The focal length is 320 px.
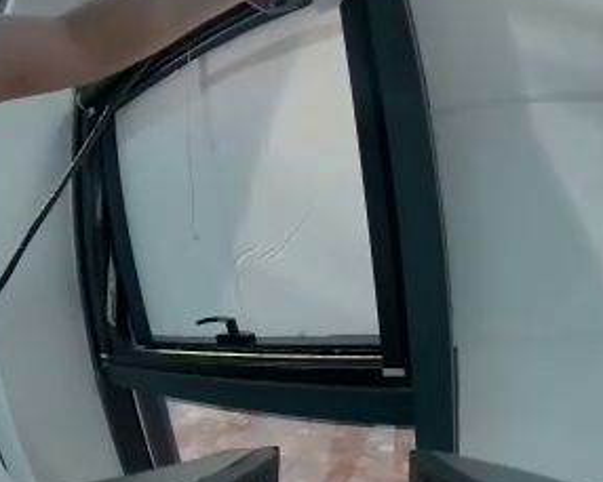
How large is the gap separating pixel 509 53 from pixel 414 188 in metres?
0.322

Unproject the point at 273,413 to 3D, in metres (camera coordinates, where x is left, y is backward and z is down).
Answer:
(0.057, -0.511, 0.302)

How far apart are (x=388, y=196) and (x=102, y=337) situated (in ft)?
2.612

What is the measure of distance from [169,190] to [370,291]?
1.845 feet

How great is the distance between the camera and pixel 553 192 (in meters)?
0.405

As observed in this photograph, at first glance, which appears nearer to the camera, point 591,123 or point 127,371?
point 591,123

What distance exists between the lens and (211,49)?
708 mm

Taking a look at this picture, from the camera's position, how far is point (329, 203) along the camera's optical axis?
1.964 ft

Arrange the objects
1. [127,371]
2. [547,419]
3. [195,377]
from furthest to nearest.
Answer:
[127,371] > [195,377] > [547,419]

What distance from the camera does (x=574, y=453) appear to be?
34.8cm

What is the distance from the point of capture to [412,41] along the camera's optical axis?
0.404 metres

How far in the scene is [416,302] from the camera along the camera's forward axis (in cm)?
38.5

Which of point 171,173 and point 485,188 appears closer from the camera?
point 485,188

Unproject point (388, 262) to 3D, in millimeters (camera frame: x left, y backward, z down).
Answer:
(-116, -413, 26)

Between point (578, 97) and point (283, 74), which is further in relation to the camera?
point (283, 74)

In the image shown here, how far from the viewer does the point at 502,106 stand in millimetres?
442

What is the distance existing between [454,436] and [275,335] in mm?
421

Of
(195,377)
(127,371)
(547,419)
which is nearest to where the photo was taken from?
(547,419)

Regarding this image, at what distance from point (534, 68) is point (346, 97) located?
32.9 cm

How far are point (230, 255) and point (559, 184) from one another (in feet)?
2.122

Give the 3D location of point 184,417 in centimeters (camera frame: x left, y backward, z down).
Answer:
(38.4, -88.9, 54.0)

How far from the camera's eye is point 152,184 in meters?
0.837

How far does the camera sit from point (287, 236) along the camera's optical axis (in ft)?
2.110
